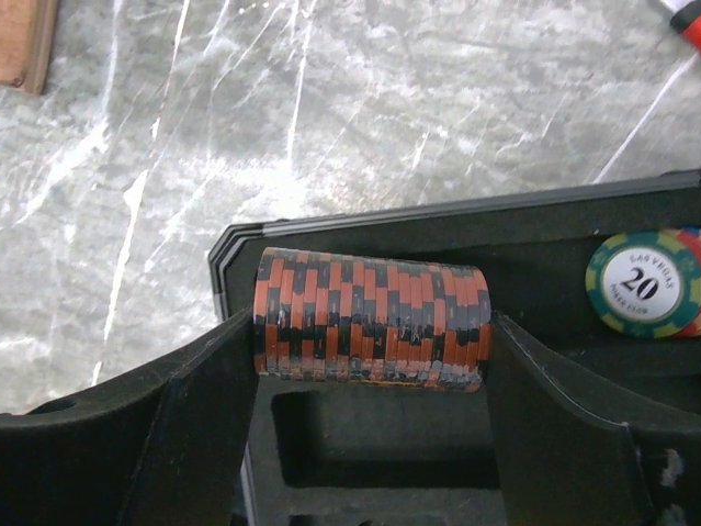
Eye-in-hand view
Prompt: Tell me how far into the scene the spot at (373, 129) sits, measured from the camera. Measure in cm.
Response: Approximately 22.7 centimetres.

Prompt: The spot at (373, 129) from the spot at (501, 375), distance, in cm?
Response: Roughly 14.5 centimetres.

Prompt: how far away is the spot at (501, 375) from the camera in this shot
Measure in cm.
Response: Close to 11.9 centimetres.

